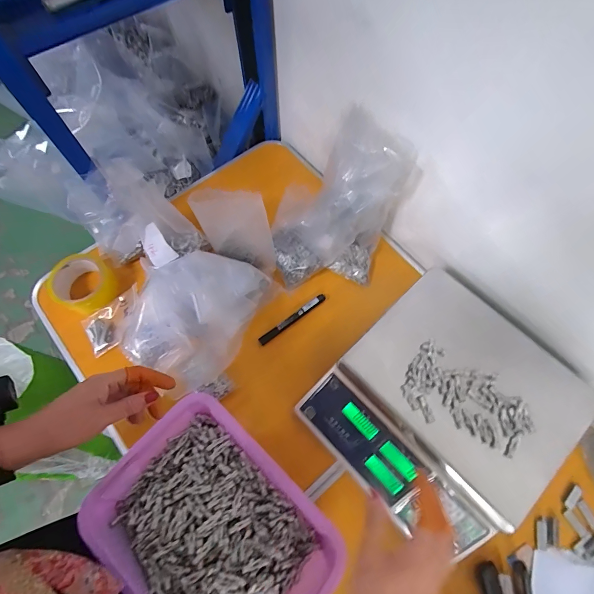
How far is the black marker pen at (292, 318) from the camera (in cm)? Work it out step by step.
Opposite edges: (259, 343), (324, 295)
Physical size across the line of sight ≈ 14.3 cm
Apparent size = sqrt((324 - 259)^2 + (343 - 295)^2) = 81 px
Focal length ≈ 340 px
Distance = focal length * physical size / apparent size = 340 * 14.3 / 81 = 60.0 cm
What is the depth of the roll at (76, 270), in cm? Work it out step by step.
Opposite edges: (46, 284), (118, 284)
Physical size across the line of sight ≈ 12.4 cm
Apparent size = 118 - 46 = 72 px
Distance = focal length * physical size / apparent size = 340 * 12.4 / 72 = 58.6 cm
